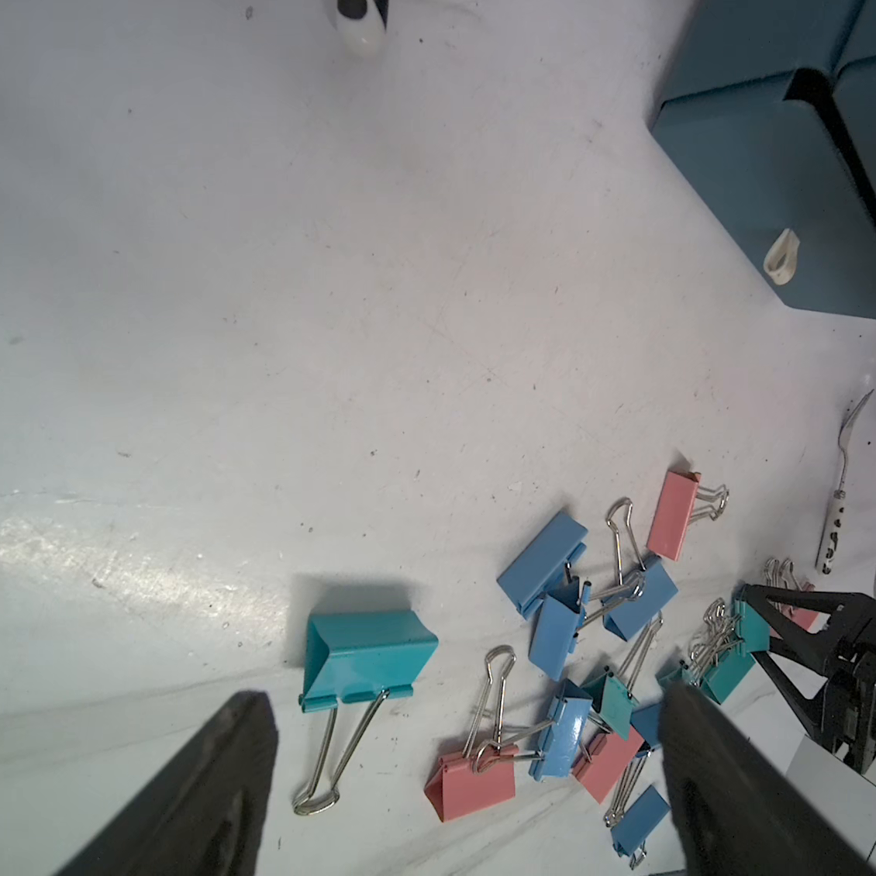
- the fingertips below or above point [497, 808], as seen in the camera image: above
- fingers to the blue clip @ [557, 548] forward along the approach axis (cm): 15.1
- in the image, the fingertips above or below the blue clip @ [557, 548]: below
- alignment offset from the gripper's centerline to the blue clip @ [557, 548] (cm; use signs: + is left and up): [-5.6, -9.4]
